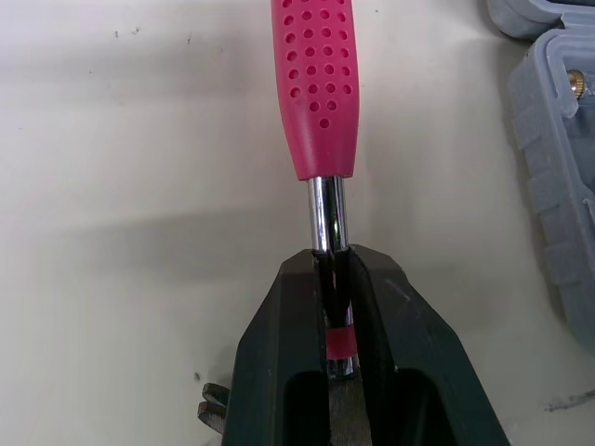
lens-to-pink-handled hammer located at (316, 84) distance	4 inches.
lens-to-spot at pixel (577, 164) distance	5 inches.
lens-to-spot at pixel (95, 335) distance	4 inches.
